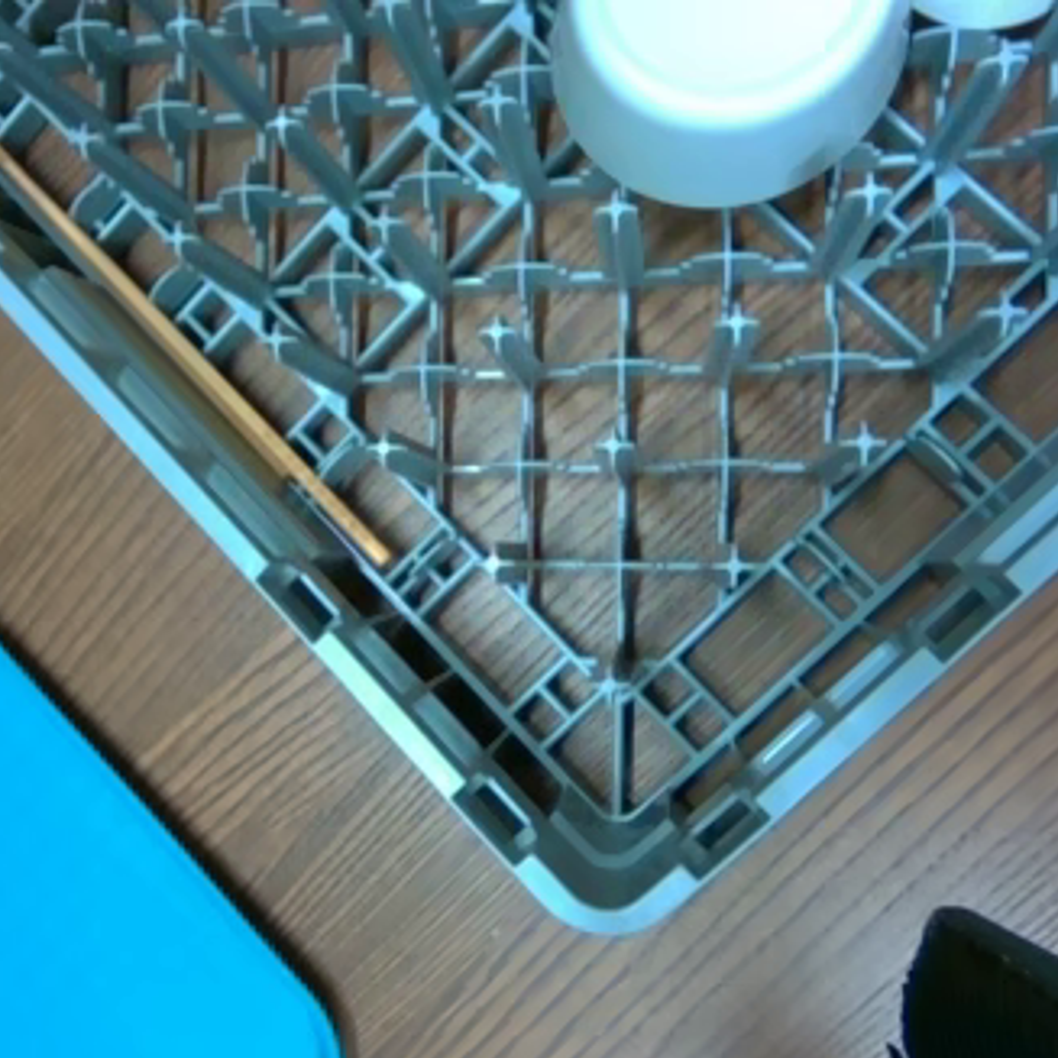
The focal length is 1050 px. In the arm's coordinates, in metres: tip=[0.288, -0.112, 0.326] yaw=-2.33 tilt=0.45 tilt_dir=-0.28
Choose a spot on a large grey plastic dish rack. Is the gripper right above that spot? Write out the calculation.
Large grey plastic dish rack: pixel (422, 134)
Going straight down, the gripper lands at: (586, 644)
Error right in the picture ≈ -0.068 m
Error up in the picture ≈ 0.202 m
Picture right, in the arm's axes = (cos(yaw), sin(yaw)) = (cos(-2.33), sin(-2.33)) = (-0.688, -0.725)
Picture up, in the arm's axes = (-sin(yaw), cos(yaw)) = (0.725, -0.688)
Move = error right × picture right + error up × picture up = -0.068 × (-0.688, -0.725) + 0.202 × (0.725, -0.688) = (0.193, -0.090) m
Goal = tip + move = (0.288, -0.112) + (0.193, -0.090) = (0.481, -0.202) m
Length of the move = √(0.193² + (-0.090)²) = 0.213 m
Lined up (within 0.02 m)? 0.213 ≥ 0.02, so no
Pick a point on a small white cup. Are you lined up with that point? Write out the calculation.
Small white cup: pixel (723, 95)
Going straight down, the gripper lands at: (586, 644)
Error right in the picture ≈ 0.043 m
Error up in the picture ≈ 0.174 m
Picture right, in the arm's axes = (cos(yaw), sin(yaw)) = (cos(-2.33), sin(-2.33)) = (-0.688, -0.725)
Picture up, in the arm's axes = (-sin(yaw), cos(yaw)) = (0.725, -0.688)
Move = error right × picture right + error up × picture up = 0.043 × (-0.688, -0.725) + 0.174 × (0.725, -0.688) = (0.097, -0.151) m
Goal = tip + move = (0.288, -0.112) + (0.097, -0.151) = (0.385, -0.263) m
Length of the move = √(0.097² + (-0.151)²) = 0.179 m
Lined up (within 0.02 m)? 0.179 ≥ 0.02, so no
